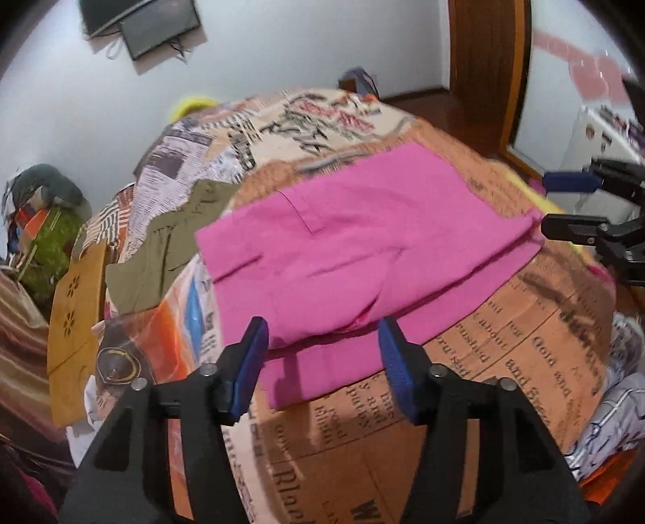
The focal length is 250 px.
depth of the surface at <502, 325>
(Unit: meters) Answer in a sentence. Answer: The z-distance from the camera to the surface at <502, 325> is 0.133m.
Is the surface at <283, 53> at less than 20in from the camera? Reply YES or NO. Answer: NO
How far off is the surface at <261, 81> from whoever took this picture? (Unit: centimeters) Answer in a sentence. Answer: From the viewpoint of this photo, the surface at <261, 81> is 118.2cm away.
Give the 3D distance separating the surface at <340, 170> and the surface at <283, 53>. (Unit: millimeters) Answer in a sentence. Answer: The distance from the surface at <340, 170> to the surface at <283, 53> is 1394mm.
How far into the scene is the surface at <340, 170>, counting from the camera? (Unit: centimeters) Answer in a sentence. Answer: The z-distance from the camera to the surface at <340, 170> is 32.4cm.
